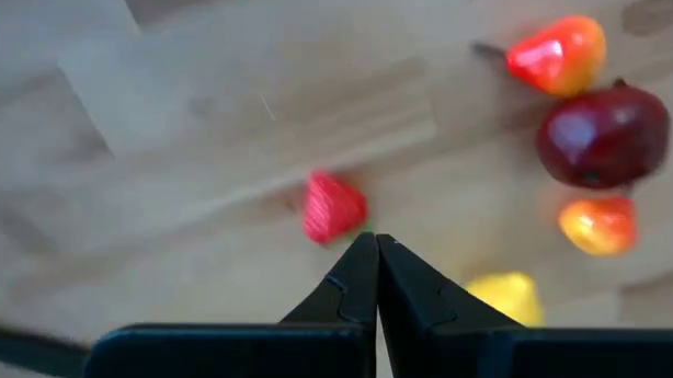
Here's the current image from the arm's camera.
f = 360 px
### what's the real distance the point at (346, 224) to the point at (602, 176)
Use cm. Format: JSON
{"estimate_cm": 11.0}

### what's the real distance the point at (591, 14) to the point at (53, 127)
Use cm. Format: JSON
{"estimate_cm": 25.0}

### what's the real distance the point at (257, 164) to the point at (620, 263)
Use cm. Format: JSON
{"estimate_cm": 22.4}

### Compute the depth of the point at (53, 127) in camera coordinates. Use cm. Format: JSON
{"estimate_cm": 16.2}

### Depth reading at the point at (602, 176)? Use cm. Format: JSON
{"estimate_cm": 14.5}

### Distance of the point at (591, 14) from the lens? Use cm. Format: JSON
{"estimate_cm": 15.7}

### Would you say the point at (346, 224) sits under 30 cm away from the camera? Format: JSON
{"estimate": true}

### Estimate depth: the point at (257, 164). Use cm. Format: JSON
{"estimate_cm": 17.5}

